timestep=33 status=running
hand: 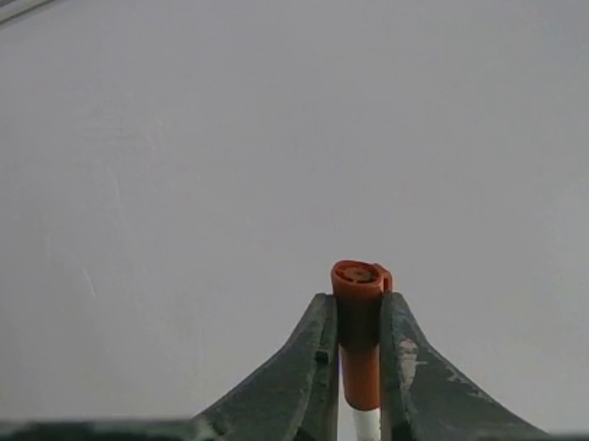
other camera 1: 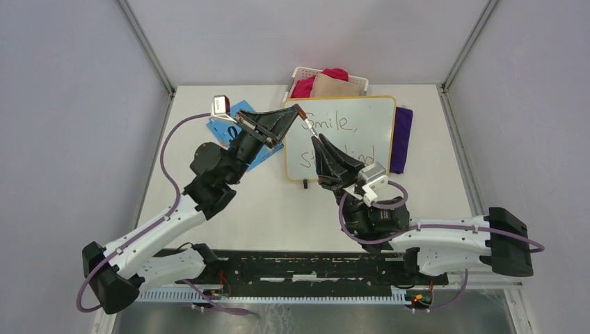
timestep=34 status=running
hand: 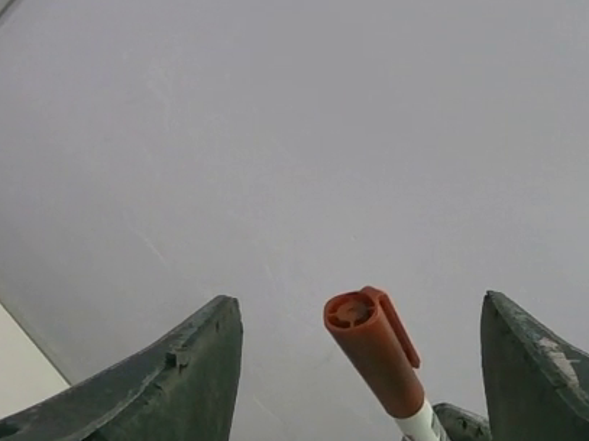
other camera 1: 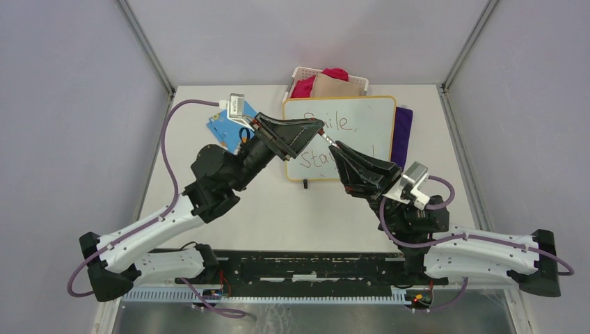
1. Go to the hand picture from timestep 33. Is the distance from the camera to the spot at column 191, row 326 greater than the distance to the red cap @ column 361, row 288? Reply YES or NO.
YES
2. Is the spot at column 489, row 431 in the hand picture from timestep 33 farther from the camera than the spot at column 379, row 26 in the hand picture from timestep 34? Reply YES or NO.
NO
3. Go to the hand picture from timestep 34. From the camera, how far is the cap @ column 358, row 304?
around 12.7 cm
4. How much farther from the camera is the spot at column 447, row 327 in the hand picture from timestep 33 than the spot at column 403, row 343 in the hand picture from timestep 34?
61.8 cm
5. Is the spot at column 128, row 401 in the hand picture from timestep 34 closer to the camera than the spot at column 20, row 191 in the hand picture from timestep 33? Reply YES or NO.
YES
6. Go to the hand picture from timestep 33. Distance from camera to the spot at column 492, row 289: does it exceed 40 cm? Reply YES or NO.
YES
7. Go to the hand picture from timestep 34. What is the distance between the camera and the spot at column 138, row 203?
around 81.9 cm
